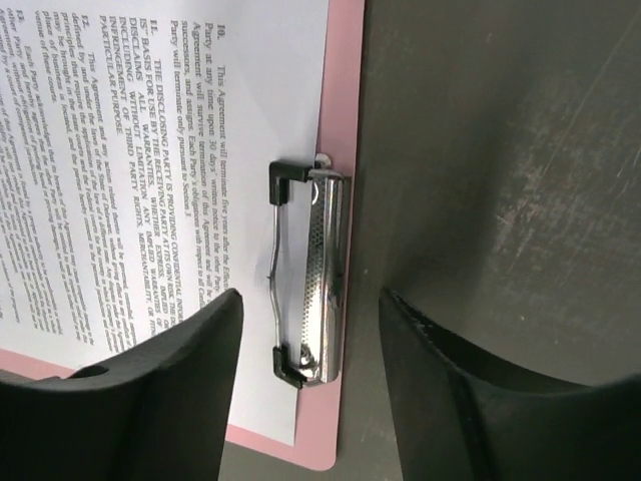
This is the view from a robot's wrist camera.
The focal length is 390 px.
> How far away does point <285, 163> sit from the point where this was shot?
Approximately 14.5 cm
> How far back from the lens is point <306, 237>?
Approximately 15.5 cm
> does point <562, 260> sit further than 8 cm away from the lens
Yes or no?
Yes
